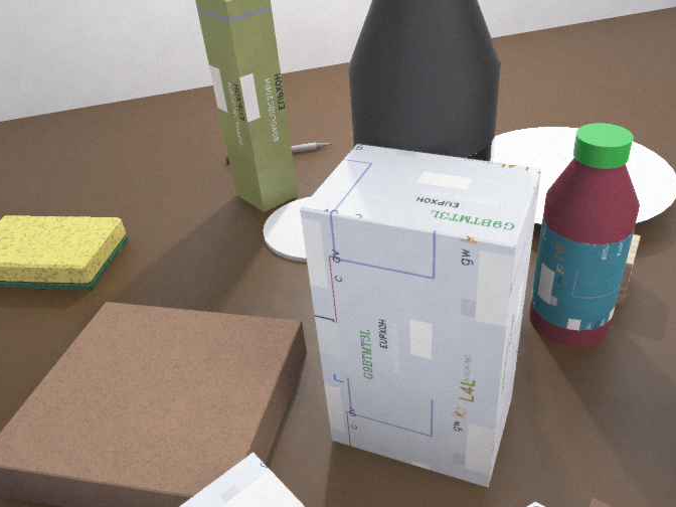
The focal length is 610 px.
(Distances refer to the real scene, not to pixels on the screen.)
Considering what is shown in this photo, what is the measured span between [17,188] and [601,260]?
0.553 meters

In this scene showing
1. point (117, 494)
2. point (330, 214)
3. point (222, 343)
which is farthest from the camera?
point (222, 343)

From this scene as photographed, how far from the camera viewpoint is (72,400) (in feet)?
1.160

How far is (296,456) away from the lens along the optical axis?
346mm

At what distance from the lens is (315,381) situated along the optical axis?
38.9 centimetres

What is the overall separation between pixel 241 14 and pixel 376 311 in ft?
0.950

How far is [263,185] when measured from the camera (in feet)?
1.778

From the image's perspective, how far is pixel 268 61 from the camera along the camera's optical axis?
0.493 meters

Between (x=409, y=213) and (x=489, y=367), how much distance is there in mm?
79

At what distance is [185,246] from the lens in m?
0.523

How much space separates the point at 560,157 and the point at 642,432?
12.58 inches

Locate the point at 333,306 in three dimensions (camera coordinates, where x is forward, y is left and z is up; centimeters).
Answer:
(28.5, 0.2, -2.5)

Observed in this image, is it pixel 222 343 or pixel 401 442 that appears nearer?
pixel 401 442

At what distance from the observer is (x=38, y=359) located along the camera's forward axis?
428 millimetres

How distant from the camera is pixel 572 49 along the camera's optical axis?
33.03 inches

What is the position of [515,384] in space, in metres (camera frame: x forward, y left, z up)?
(0.372, -0.110, -0.081)

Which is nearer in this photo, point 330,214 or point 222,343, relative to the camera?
point 330,214
